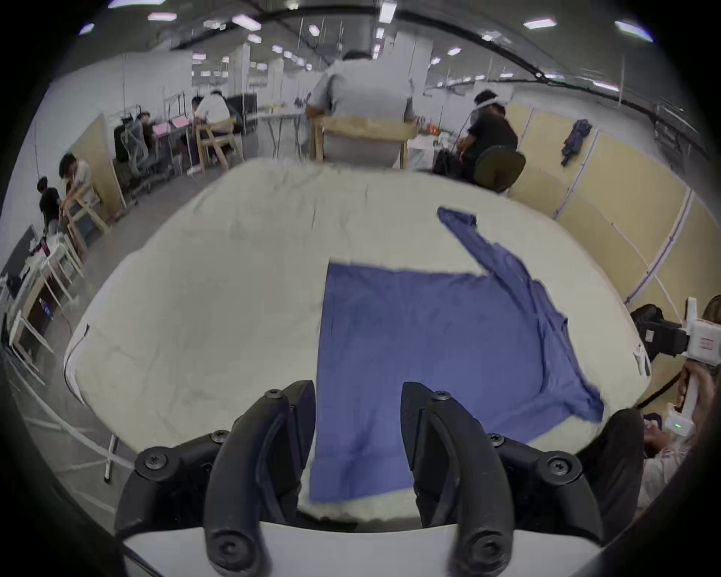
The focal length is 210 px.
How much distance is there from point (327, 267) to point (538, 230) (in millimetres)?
988

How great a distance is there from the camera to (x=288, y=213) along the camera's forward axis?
524 millimetres

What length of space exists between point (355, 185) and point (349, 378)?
0.656 meters

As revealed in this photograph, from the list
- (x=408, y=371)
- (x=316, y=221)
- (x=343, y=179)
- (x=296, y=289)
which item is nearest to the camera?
(x=408, y=371)

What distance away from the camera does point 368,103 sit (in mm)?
689

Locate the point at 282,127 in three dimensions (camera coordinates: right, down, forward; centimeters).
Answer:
(-63.1, -131.7, 133.2)

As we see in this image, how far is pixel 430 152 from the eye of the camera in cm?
164.4

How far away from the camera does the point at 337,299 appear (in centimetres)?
35.9

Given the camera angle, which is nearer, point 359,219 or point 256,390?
point 256,390

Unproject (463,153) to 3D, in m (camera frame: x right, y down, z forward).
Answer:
(0.781, -1.037, 1.300)

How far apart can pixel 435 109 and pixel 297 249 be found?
7.125m

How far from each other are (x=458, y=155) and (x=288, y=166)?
130.7 centimetres

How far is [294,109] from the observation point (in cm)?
112.7

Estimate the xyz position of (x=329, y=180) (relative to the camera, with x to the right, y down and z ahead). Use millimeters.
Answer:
(-114, -404, 719)

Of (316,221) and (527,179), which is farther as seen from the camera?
(527,179)

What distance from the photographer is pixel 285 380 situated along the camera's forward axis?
0.260 metres

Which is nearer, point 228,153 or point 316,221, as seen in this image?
point 316,221

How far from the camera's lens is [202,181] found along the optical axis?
1.926 meters

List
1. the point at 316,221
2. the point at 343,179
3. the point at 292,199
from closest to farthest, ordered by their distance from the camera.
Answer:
the point at 316,221 → the point at 292,199 → the point at 343,179

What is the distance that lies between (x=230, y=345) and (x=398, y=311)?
0.278m

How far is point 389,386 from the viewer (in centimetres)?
27.0

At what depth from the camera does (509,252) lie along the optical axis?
1.736ft

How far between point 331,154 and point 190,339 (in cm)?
98.7
